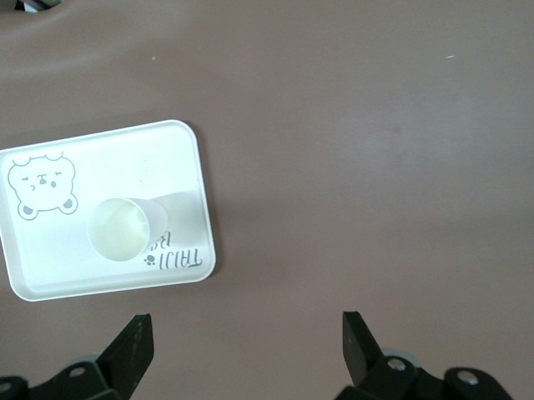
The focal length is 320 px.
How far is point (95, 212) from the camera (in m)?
0.382
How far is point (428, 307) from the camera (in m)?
0.424
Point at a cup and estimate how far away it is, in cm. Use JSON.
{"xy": [125, 225], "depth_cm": 45.3}
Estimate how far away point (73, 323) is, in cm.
47.1
